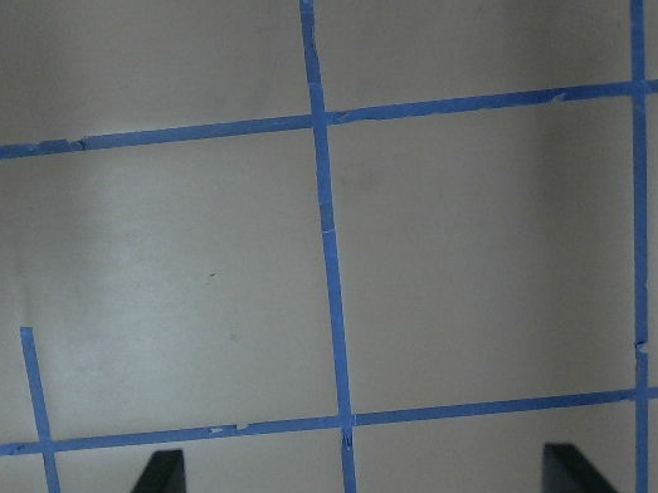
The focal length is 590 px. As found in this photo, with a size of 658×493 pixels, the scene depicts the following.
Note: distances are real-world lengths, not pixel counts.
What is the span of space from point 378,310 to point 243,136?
0.170 meters

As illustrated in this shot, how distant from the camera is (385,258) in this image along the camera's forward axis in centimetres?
45.5

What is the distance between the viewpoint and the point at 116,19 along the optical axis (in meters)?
0.426

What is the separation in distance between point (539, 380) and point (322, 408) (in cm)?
17.5

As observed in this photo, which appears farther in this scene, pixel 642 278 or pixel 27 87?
pixel 642 278

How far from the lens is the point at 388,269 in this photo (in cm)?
45.7

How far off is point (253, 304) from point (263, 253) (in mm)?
42

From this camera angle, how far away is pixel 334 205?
1.472 feet

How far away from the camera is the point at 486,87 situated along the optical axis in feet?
1.433

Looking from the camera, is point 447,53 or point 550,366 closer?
point 447,53

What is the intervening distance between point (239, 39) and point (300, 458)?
1.091 feet

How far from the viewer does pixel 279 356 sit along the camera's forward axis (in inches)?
18.35

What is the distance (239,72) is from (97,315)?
0.719ft

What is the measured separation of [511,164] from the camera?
0.446 metres

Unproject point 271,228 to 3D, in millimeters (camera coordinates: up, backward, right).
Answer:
(14, -451, -45)

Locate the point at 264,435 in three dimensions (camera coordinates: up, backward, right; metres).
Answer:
(-0.155, -0.476, -0.052)

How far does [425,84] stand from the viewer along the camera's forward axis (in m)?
0.436

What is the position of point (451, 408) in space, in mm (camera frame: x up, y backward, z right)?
(-131, -475, 98)

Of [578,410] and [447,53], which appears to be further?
[578,410]

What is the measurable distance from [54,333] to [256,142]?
0.221 m

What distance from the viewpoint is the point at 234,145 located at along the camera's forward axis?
17.35 inches
